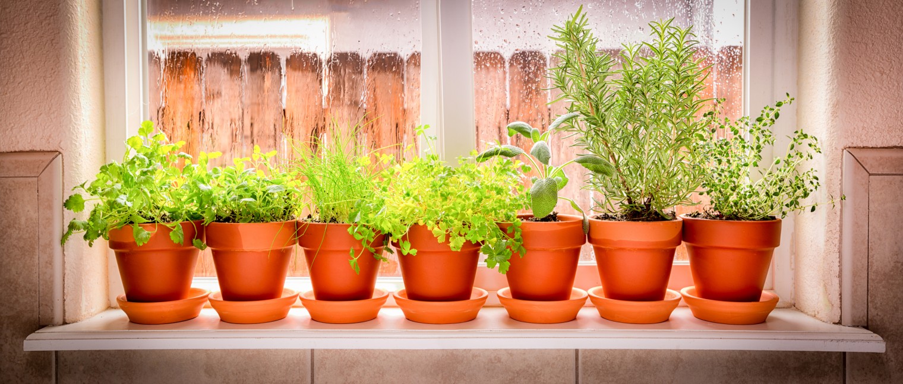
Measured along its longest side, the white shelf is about 36.1 in.
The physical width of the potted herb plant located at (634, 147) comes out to 5.3 in.
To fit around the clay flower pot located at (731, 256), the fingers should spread 3.6 in.
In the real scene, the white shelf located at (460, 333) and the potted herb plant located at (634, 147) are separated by 10.9 in, point to point.
